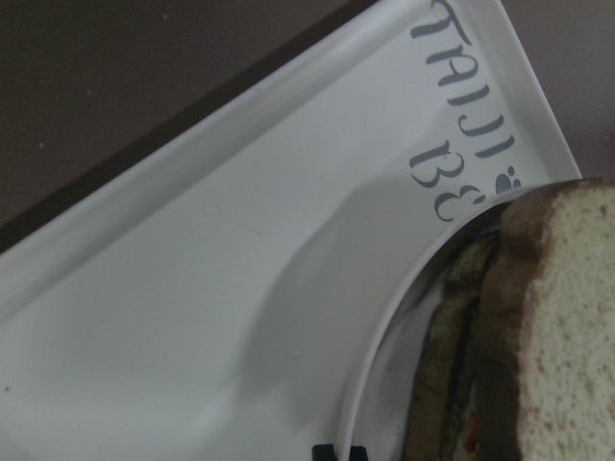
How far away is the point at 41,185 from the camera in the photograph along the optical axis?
0.456 ft

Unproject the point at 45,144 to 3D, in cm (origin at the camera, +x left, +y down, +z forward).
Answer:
(8.2, -2.8, 13.9)

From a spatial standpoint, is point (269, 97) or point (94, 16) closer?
point (94, 16)

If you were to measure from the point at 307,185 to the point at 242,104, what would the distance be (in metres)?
0.040

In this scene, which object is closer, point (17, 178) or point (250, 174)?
point (17, 178)

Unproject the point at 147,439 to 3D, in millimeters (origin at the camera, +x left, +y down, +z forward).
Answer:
(55, 70, 152)

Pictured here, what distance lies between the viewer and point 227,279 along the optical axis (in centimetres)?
16.5

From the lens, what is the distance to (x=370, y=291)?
0.635ft

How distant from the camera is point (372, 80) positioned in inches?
7.66

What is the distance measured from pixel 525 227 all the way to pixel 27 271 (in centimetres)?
16.0

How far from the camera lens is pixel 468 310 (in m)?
0.173

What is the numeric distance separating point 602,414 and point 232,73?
6.99 inches

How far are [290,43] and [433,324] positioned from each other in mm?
128

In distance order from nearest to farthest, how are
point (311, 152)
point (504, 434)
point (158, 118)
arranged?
point (504, 434) → point (158, 118) → point (311, 152)

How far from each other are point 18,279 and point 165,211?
0.048 metres

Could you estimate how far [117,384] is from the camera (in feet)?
0.485

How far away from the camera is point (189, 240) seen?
6.25 inches

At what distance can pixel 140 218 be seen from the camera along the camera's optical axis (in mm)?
151

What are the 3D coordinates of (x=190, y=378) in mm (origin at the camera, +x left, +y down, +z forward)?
(42, 52, 159)

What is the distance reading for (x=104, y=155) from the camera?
0.147m

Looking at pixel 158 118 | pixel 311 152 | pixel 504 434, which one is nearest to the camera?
pixel 504 434

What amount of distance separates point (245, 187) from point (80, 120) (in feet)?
0.193

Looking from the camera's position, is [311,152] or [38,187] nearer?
[38,187]
